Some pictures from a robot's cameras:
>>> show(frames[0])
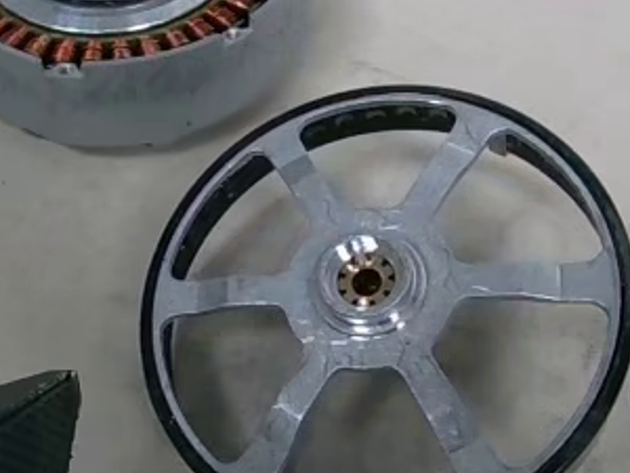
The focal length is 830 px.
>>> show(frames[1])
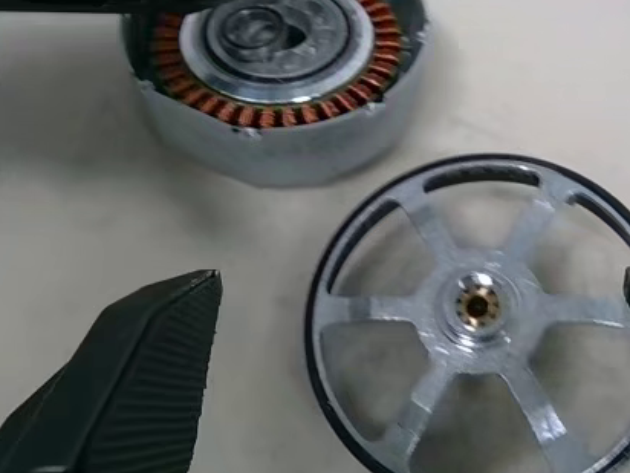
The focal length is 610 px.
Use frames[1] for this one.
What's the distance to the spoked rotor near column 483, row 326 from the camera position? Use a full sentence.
The camera is separated from the spoked rotor near column 483, row 326 by 13.0 centimeters.
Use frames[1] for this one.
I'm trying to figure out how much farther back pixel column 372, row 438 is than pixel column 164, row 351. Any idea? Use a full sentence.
Compared with pixel column 164, row 351, pixel column 372, row 438 is farther from the lens by 6.1 centimeters.
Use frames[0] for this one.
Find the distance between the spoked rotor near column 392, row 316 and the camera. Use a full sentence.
Relative to the camera, the spoked rotor near column 392, row 316 sits at a depth of 13.5 centimeters.
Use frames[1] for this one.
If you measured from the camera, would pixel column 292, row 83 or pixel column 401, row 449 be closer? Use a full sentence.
The nearer to the camera, of pixel column 292, row 83 and pixel column 401, row 449, is pixel column 401, row 449.
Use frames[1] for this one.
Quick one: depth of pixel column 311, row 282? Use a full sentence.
Pixel column 311, row 282 sits 14.8 centimeters from the camera.
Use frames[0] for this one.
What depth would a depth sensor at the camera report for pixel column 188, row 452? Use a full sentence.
Pixel column 188, row 452 is at a depth of 12.8 centimeters.
